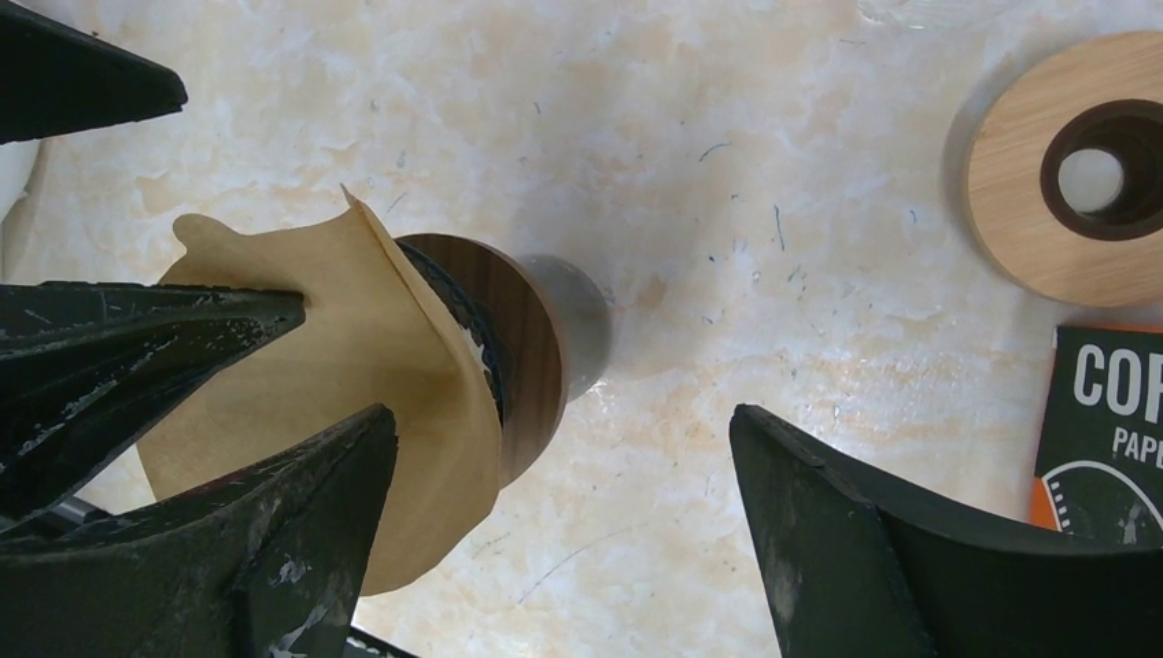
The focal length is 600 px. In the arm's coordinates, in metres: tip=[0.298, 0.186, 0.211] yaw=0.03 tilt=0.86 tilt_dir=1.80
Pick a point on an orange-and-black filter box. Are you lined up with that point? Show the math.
Orange-and-black filter box: at (1096, 494)
Going straight down, the gripper lands at: (651, 359)
Error right in the image ~ 0.199 m
Error up in the image ~ -0.052 m
Image right, in the arm's axes = (cos(yaw), sin(yaw)) = (cos(0.03), sin(0.03)) = (1.000, 0.030)
Image up, in the arm's axes = (-sin(yaw), cos(yaw)) = (-0.030, 1.000)
Move = error right * image right + error up * image up = 0.199 * (1.000, 0.030) + (-0.052) * (-0.030, 1.000) = (0.201, -0.046) m
New position = tip + move = (0.298, 0.186) + (0.201, -0.046) = (0.499, 0.140) m
Distance to move = sqrt(0.201**2 + (-0.046)**2) = 0.206 m
Lined up (within 0.02 m)? 0.206 >= 0.02, so no
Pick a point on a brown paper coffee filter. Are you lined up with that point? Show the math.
Brown paper coffee filter: at (377, 348)
Going straight down, the gripper lands at: (651, 359)
Error right in the image ~ -0.059 m
Error up in the image ~ 0.015 m
Image right, in the arm's axes = (cos(yaw), sin(yaw)) = (cos(0.03), sin(0.03)) = (1.000, 0.030)
Image up, in the arm's axes = (-sin(yaw), cos(yaw)) = (-0.030, 1.000)
Move = error right * image right + error up * image up = -0.059 * (1.000, 0.030) + 0.015 * (-0.030, 1.000) = (-0.059, 0.013) m
New position = tip + move = (0.298, 0.186) + (-0.059, 0.013) = (0.239, 0.199) m
Distance to move = sqrt((-0.059)**2 + 0.013**2) = 0.060 m
Lined up (within 0.02 m)? 0.060 >= 0.02, so no
